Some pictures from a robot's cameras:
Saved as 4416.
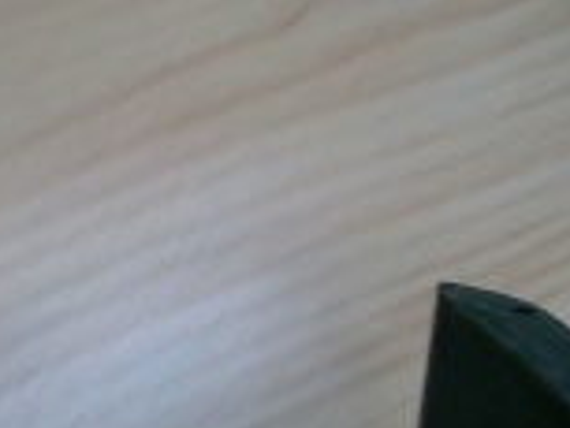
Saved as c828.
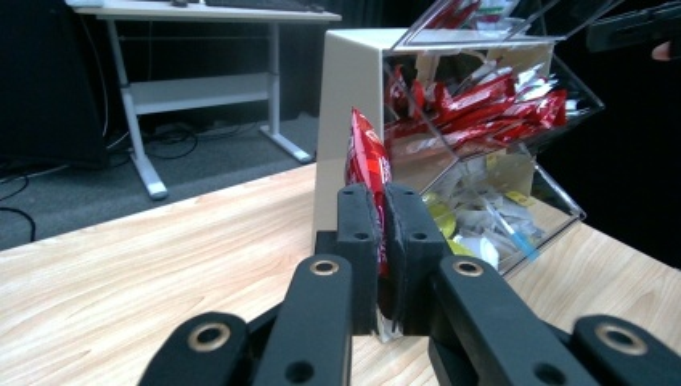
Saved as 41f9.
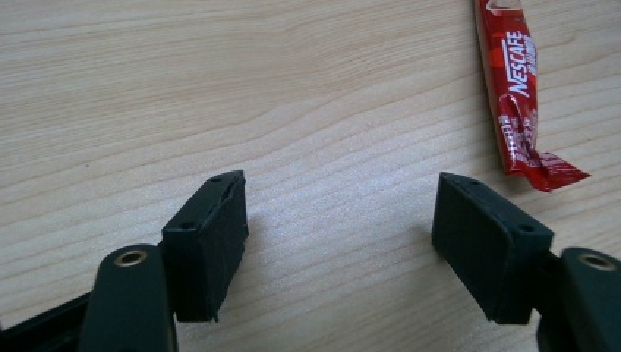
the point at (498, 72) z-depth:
0.128 m.
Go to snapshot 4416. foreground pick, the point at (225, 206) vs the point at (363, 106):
The point at (225, 206).
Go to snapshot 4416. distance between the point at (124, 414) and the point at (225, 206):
0.047 m.
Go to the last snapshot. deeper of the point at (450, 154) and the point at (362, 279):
The point at (450, 154).
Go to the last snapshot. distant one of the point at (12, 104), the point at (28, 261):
The point at (12, 104).
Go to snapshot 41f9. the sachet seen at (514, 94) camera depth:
0.118 m.
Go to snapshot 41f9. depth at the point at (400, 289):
0.099 m.
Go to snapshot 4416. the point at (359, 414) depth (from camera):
0.135 m.
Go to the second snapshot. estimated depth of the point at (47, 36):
1.155 m.
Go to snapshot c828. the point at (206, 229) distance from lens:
0.435 m.
